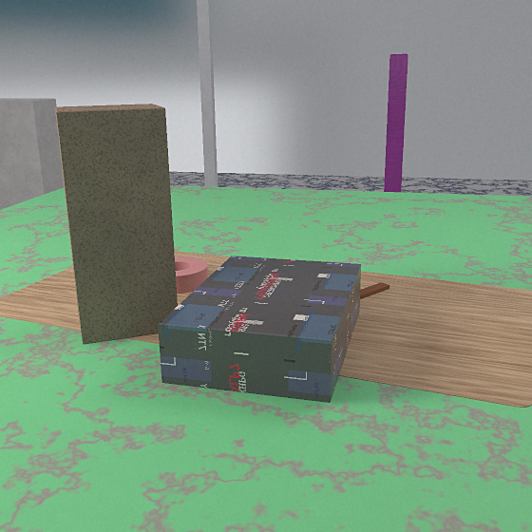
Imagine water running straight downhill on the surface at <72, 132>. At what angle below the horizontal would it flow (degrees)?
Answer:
90
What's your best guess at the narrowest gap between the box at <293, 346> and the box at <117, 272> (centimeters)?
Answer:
2.4
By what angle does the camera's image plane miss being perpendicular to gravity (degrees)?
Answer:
72
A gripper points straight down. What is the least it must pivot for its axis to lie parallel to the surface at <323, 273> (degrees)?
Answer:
90
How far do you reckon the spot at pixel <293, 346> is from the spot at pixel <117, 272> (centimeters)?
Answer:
17.7
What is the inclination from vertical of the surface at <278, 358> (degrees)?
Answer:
0
